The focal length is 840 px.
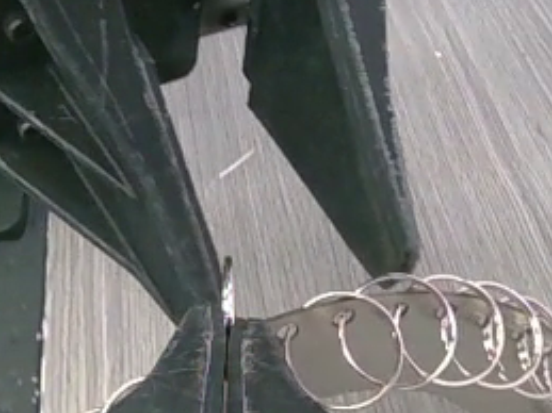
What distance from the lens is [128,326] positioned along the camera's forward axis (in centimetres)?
37.0

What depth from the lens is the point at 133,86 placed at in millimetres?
157

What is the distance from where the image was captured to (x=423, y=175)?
0.399 metres

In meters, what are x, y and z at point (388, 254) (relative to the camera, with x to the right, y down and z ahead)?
(0.025, 0.011, 0.189)

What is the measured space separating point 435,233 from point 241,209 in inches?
3.67

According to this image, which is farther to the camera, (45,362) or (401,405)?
(45,362)

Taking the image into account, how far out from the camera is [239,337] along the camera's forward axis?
0.421ft

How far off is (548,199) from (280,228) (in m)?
0.122

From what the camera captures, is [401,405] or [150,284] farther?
[401,405]

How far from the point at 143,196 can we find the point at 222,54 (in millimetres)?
334

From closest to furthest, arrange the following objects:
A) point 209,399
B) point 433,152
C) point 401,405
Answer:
point 209,399
point 401,405
point 433,152

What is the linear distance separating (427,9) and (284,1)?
307 mm

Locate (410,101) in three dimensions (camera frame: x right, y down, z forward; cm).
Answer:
(6.8, -5.4, 43.5)

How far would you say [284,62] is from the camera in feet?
0.657

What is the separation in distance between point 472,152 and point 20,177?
26.0 cm

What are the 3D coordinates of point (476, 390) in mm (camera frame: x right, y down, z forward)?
(43, 40, 180)

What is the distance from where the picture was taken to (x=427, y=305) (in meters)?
0.174

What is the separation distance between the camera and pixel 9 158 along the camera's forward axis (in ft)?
0.649

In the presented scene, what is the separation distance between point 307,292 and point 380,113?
0.192 meters

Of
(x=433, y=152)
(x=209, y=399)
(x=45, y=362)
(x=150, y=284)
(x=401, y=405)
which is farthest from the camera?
(x=433, y=152)

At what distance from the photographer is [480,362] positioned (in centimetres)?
17.9

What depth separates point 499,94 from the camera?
426 mm

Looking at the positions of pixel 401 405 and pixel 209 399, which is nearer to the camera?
pixel 209 399
